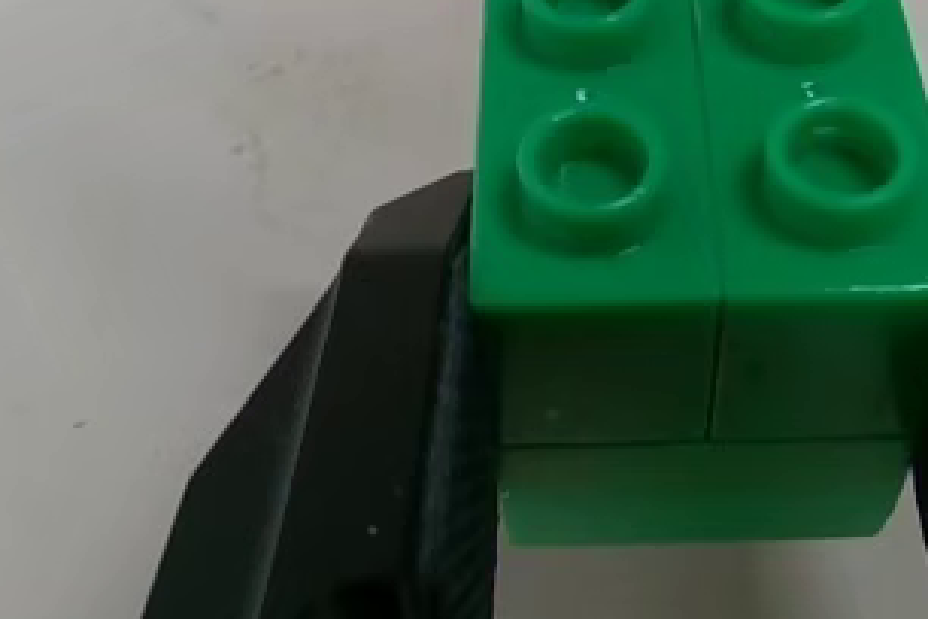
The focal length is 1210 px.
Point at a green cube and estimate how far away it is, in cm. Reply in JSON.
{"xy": [592, 271], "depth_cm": 7.6}
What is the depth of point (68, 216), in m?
0.144
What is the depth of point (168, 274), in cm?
13.9
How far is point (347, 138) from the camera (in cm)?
14.8
